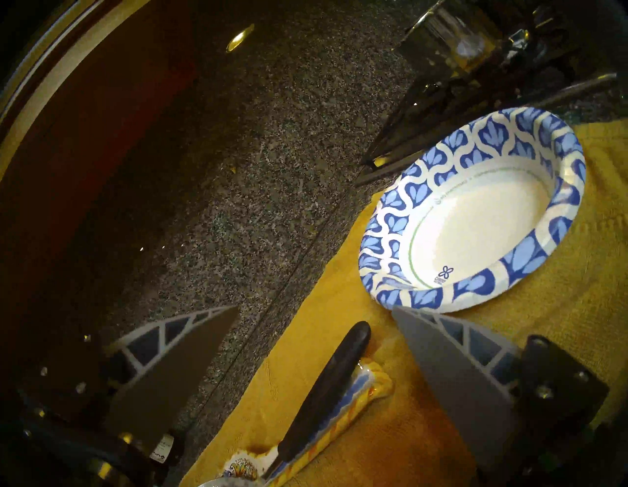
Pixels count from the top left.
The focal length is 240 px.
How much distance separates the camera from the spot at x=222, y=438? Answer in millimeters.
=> 312 millimeters.
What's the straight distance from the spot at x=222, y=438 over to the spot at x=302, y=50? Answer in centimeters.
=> 85.7 centimeters.
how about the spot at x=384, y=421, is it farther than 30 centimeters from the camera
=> No.
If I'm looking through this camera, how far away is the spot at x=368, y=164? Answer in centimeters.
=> 51.6 centimeters.
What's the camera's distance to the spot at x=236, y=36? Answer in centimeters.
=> 52.2 centimeters.
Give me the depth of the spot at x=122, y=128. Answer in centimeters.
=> 38.9 centimeters.
